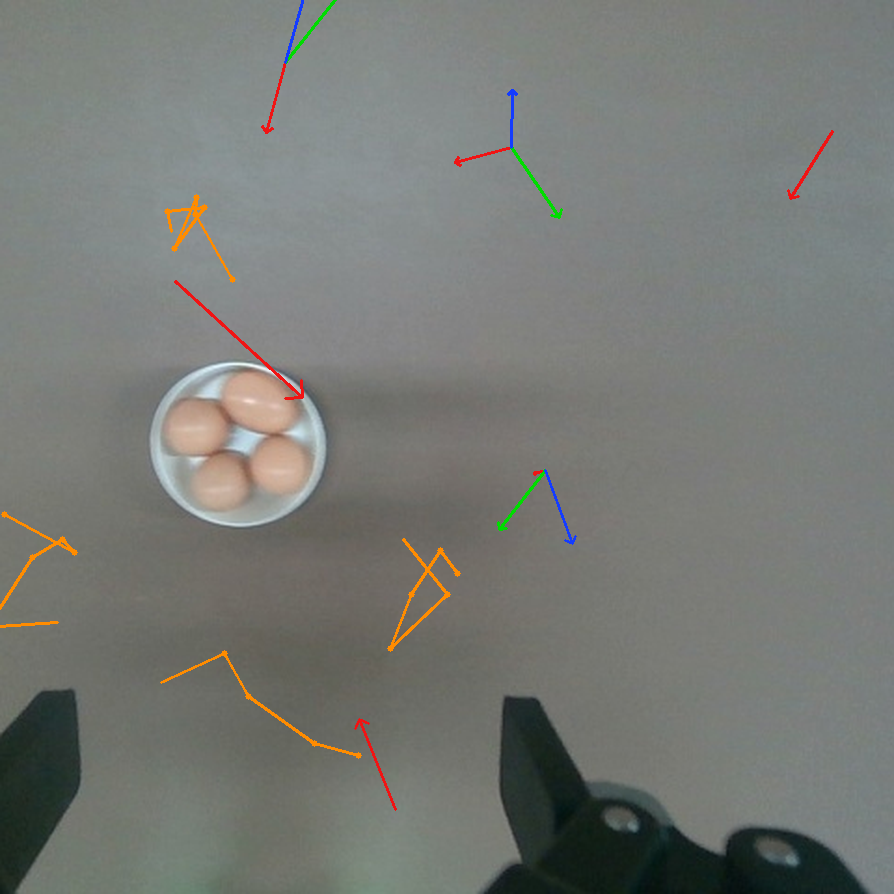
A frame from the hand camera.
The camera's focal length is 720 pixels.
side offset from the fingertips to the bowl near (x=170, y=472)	4.3 inches left
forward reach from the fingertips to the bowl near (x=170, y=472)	14.1 inches
